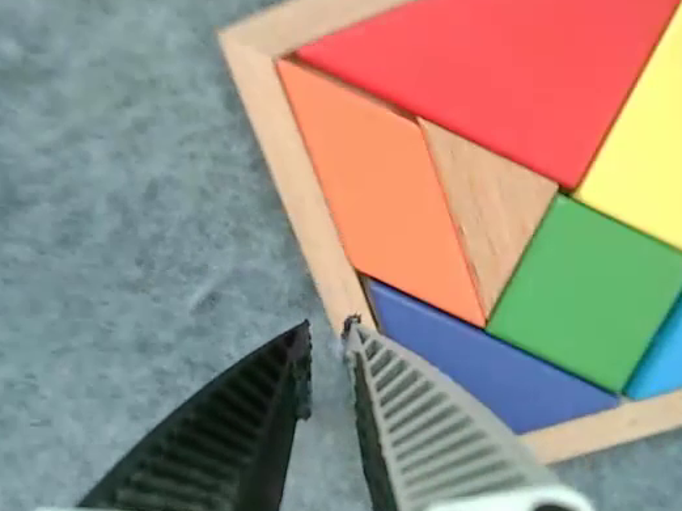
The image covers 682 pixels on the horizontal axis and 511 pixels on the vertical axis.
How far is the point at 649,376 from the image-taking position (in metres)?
0.137

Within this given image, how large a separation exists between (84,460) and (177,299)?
0.178 ft

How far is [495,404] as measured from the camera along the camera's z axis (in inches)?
5.52

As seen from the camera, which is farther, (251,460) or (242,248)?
(242,248)

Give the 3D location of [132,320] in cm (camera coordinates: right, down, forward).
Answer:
(-5.4, 1.7, 15.4)

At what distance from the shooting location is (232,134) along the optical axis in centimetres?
14.2

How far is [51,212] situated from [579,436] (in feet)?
0.460

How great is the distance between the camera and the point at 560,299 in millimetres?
134

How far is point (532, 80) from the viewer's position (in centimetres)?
12.5

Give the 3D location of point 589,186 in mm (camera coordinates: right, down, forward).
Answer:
(54, -15, 129)

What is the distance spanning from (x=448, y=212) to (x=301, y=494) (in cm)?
8.6

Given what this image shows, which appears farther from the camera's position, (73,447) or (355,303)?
(73,447)

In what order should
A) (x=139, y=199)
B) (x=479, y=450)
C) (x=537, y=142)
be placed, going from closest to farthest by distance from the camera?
1. (x=479, y=450)
2. (x=537, y=142)
3. (x=139, y=199)

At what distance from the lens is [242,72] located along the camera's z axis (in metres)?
0.130

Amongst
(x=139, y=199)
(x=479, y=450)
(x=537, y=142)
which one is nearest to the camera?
(x=479, y=450)

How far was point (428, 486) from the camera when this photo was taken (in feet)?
0.270

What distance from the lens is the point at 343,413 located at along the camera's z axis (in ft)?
0.505

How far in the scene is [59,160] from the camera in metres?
0.147

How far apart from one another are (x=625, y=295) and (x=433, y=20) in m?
0.074

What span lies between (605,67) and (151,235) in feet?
0.365

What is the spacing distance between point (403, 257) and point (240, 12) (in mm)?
67

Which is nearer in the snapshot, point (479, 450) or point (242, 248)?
point (479, 450)

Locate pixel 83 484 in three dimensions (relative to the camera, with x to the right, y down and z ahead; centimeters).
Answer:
(-7.1, 6.3, 16.5)
